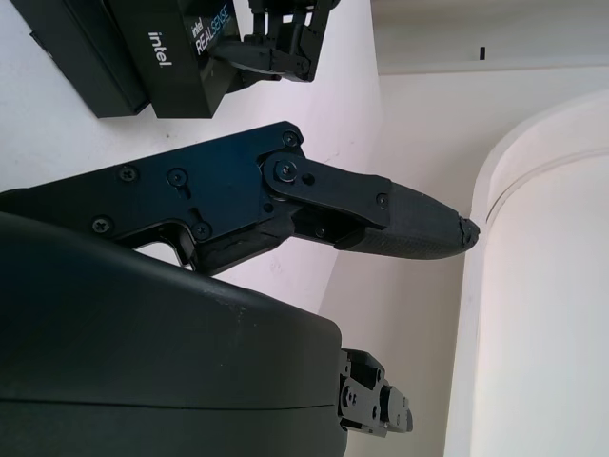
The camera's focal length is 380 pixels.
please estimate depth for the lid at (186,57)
The camera is 22.7 cm from the lid at (186,57).
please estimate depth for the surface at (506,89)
The camera is 105.1 cm from the surface at (506,89).
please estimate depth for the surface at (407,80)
The camera is 119.3 cm from the surface at (407,80).
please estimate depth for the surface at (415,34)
The camera is 133.1 cm from the surface at (415,34).
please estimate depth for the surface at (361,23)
The camera is 74.4 cm from the surface at (361,23).
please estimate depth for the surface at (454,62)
The camera is 117.2 cm from the surface at (454,62).
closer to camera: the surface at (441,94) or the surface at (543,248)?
I'd say the surface at (543,248).
